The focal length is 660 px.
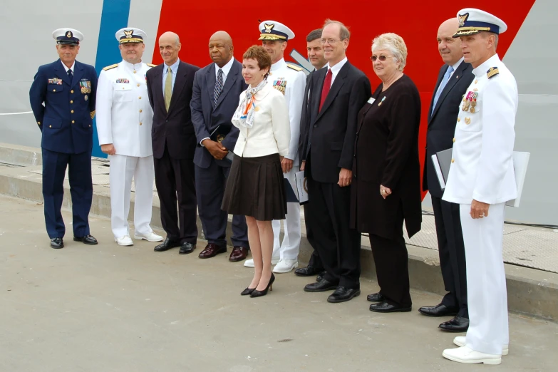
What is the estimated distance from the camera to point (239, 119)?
415cm

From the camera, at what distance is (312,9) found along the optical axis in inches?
235

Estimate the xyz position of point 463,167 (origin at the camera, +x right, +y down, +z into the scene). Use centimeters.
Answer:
(89, -9, 315)

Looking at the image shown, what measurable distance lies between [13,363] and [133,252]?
2180 mm

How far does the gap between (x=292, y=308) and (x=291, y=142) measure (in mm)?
1178

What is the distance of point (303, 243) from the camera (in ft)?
16.2

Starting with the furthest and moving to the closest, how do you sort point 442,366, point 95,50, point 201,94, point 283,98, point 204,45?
point 95,50 > point 204,45 > point 201,94 > point 283,98 > point 442,366

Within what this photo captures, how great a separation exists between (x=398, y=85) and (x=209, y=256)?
2.22 meters

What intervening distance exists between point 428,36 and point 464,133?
2299mm

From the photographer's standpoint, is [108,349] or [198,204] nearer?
[108,349]

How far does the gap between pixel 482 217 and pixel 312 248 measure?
6.50 feet

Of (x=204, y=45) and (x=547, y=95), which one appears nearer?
(x=547, y=95)

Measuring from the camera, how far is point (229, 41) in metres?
5.00

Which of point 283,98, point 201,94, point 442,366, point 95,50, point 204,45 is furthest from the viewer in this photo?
point 95,50

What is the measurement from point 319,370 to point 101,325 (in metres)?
1.34

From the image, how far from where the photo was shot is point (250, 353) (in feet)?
10.7

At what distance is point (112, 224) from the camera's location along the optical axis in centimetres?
564

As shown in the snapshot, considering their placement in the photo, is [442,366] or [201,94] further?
[201,94]

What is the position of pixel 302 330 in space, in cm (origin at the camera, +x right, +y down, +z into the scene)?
(13, 79, 359)

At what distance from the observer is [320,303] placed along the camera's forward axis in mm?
4051

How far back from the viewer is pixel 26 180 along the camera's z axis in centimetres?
744

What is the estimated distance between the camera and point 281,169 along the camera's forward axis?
13.7 feet

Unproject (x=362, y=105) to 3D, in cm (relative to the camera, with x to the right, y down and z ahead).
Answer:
(51, -49, 400)
